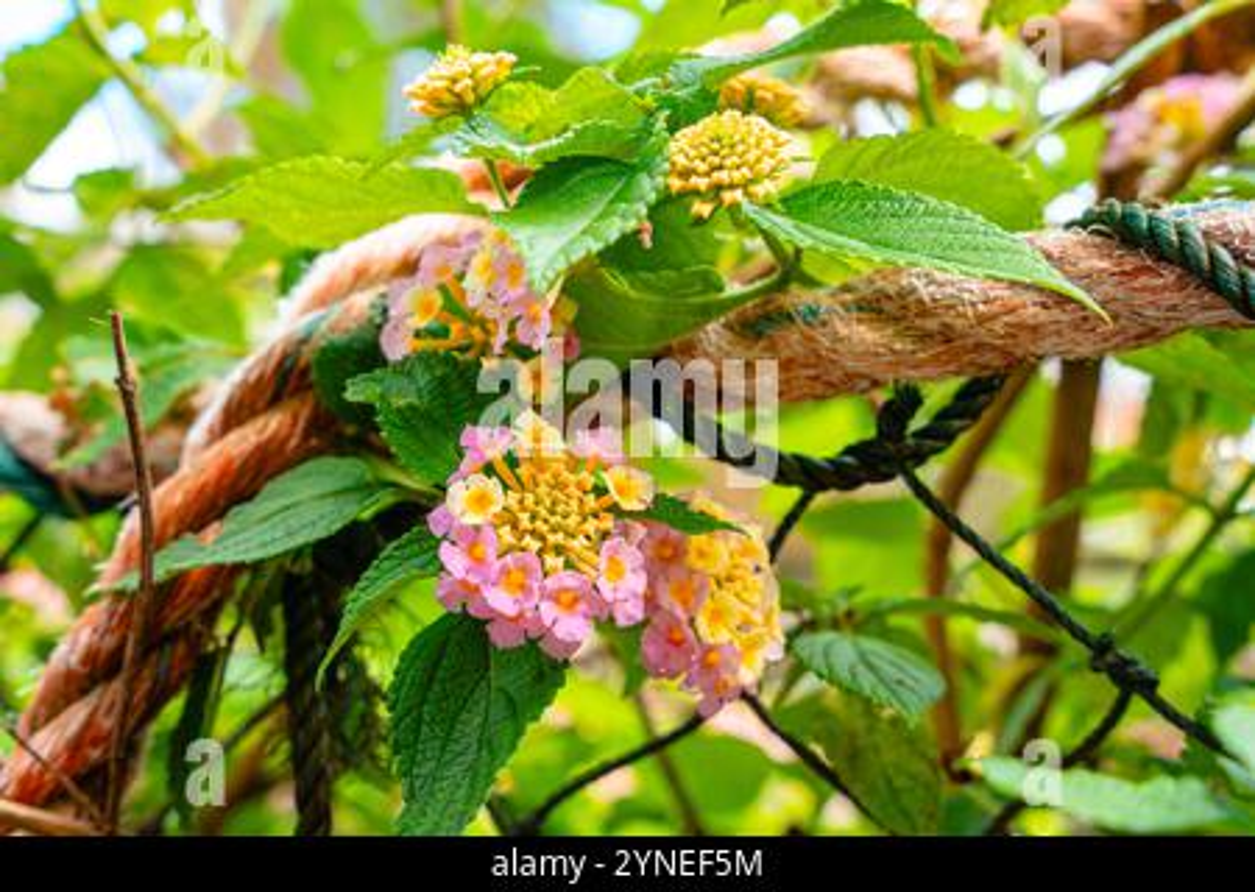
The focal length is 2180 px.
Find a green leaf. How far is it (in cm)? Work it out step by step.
Position in the image: (907, 235)
Edge pixels: (748, 204), (1091, 302)
Size in the image = √((1091 - 748)² + (302 - 204)²) = 357 px
Physical size ≈ 4.8 cm
Distance = focal length × physical size / size in the image = 2180 × 4.8 / 357 = 29.3 cm
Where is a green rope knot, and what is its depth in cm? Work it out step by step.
Position in the image: (1122, 667)
Edge pixels: (1094, 645), (1155, 689)
Size in the image = √((1155 - 1094)² + (689 - 645)²) = 75 px
Physical size ≈ 1.2 cm
Distance = focal length × physical size / size in the image = 2180 × 1.2 / 75 = 34.9 cm
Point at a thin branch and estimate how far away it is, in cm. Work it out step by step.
Position in the image: (146, 570)
Edge pixels: (112, 832), (118, 313)
Size in the image = √((118 - 112)² + (832 - 313)²) = 519 px
Physical size ≈ 8.1 cm
Distance = focal length × physical size / size in the image = 2180 × 8.1 / 519 = 34.0 cm
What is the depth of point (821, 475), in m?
0.357
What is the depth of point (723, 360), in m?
0.352
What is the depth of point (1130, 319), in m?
0.321
